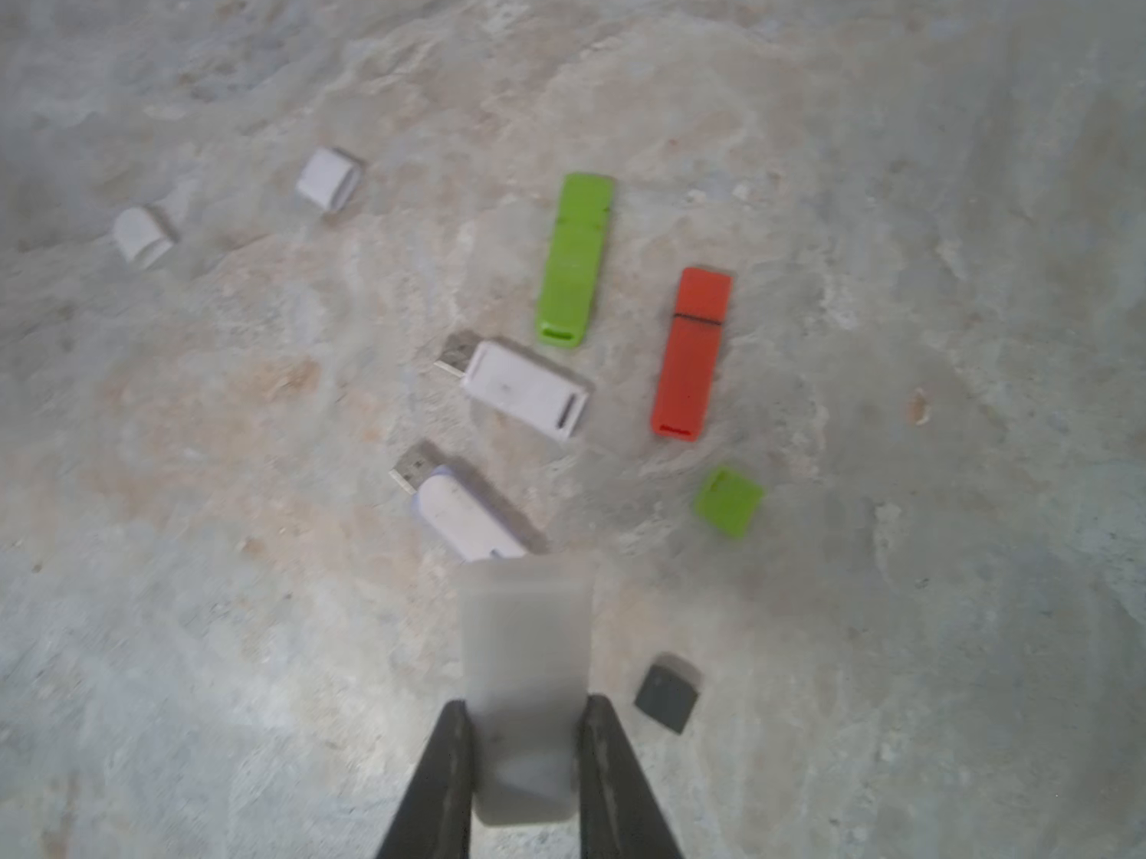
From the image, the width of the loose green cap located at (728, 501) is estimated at 1.9 cm.
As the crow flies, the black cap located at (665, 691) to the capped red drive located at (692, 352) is 10.8 cm.
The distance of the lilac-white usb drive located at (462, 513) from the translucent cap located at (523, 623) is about 11.1 cm.
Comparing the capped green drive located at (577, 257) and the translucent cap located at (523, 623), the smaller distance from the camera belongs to the translucent cap.
